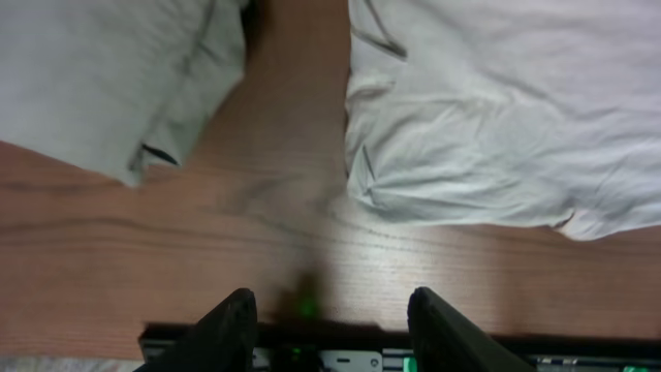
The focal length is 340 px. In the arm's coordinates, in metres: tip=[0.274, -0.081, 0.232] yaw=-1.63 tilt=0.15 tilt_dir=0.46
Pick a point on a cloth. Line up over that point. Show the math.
Cloth: at (122, 67)
Spot straight below the gripper: (351, 142)
Error right in the picture ≈ -0.140 m
Error up in the picture ≈ 0.066 m
Picture right, in the arm's axes = (cos(yaw), sin(yaw)) = (cos(-1.63), sin(-1.63)) = (-0.059, -0.998)
Picture up, in the arm's axes = (-sin(yaw), cos(yaw)) = (0.998, -0.059)
Move = error right × picture right + error up × picture up = -0.140 × (-0.059, -0.998) + 0.066 × (0.998, -0.059) = (0.074, 0.136) m
Target = tip + move = (0.274, -0.081) + (0.074, 0.136) = (0.348, 0.055) m
Distance to move = √(0.074² + 0.136²) = 0.155 m
Lined up already (within 0.02 m)? 0.155 ≥ 0.02, so no
